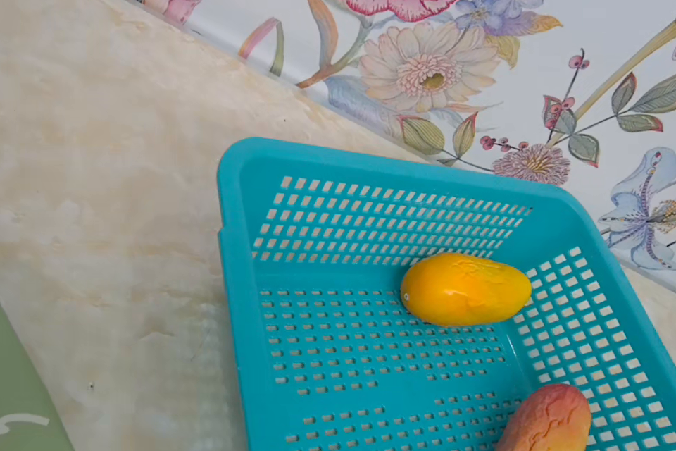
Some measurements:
Is the yellow mango at pixel (x=461, y=289) too broad to fit between fingers with a 100 millimetres opening? Return a boolean.
false
From the teal basket at pixel (x=382, y=398), in which camera directions and by how much does the yellow mango at pixel (x=461, y=289) lie? Left/right, up/down, forward/back please.
right by 66 millimetres, up by 74 millimetres, forward by 18 millimetres
